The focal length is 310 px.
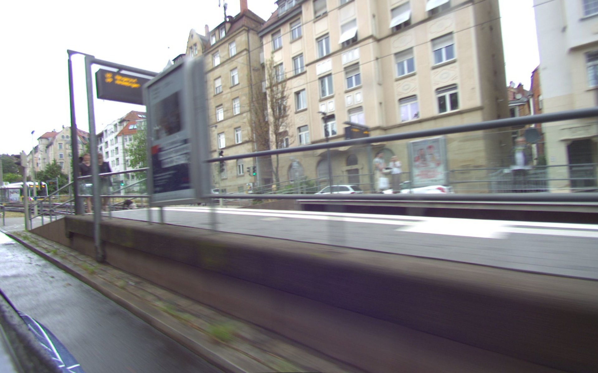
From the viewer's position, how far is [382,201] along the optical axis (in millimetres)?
11434

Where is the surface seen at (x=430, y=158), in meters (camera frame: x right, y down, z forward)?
(5.43, -1.02, 12.35)

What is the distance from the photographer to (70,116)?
760cm

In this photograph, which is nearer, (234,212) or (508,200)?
(234,212)

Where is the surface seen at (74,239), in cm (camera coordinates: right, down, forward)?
(-521, 125, 737)

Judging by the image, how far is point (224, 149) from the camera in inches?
139

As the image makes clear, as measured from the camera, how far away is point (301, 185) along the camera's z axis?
9.19 ft

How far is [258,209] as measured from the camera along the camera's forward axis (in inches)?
221

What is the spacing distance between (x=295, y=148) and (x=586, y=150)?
25217 mm

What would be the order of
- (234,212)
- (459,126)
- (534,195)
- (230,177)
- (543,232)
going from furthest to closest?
(230,177), (459,126), (534,195), (234,212), (543,232)

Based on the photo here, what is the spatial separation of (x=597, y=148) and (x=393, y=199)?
17.6 m

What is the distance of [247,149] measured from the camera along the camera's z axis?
3262mm

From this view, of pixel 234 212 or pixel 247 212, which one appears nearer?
pixel 247 212

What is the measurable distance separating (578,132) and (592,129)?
546mm

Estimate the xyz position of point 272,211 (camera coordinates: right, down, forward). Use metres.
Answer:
(-0.35, 0.41, 5.00)

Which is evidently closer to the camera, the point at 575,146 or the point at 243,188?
the point at 243,188

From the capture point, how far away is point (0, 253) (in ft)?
24.6

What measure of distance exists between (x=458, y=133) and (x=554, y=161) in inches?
420

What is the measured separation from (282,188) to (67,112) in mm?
7334

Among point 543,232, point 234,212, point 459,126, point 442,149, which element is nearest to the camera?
point 543,232

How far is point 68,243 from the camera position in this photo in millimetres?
7651

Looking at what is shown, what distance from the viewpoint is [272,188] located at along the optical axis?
303 cm

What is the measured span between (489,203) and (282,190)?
28.1ft
